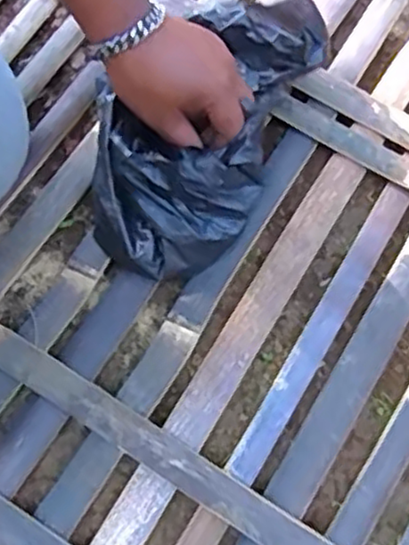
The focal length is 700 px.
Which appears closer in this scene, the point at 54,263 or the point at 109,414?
the point at 109,414

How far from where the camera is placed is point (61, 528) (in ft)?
1.729

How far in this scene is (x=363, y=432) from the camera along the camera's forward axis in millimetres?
565

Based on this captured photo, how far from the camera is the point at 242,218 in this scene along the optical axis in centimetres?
54.7

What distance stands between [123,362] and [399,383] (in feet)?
0.741

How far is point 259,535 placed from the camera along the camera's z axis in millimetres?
519

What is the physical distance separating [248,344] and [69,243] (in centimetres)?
17.6

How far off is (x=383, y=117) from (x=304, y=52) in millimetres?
104

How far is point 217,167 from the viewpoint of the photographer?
0.519 meters

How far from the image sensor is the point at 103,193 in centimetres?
56.0

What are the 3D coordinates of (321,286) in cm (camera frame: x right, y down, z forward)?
(10.1, 1.2, 60.3)

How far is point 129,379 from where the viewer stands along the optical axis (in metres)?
0.558

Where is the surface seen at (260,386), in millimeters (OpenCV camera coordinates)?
(45, 92, 573)

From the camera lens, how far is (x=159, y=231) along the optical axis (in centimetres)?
55.8

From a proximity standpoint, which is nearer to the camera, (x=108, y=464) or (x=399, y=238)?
(x=108, y=464)

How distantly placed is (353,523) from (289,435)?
78 mm

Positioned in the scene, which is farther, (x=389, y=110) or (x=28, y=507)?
(x=389, y=110)

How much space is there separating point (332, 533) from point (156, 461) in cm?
13.8

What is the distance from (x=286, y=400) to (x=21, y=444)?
0.676 feet

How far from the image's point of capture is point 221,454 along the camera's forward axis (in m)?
0.560

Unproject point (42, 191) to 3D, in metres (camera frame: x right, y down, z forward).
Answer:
(-0.142, -0.072, 0.610)
